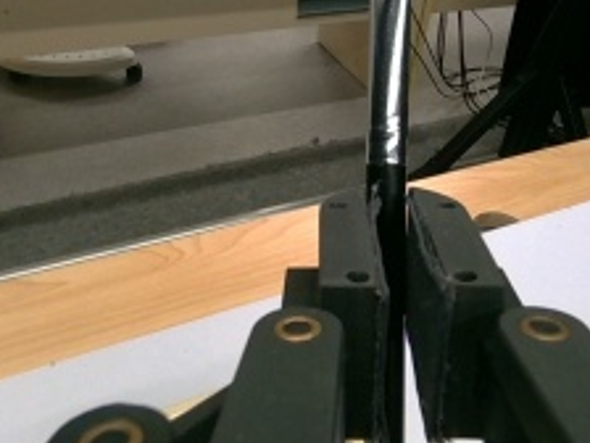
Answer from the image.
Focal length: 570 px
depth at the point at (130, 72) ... 1.8 m.
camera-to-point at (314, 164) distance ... 1.5 m.
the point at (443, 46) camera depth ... 1.8 m.
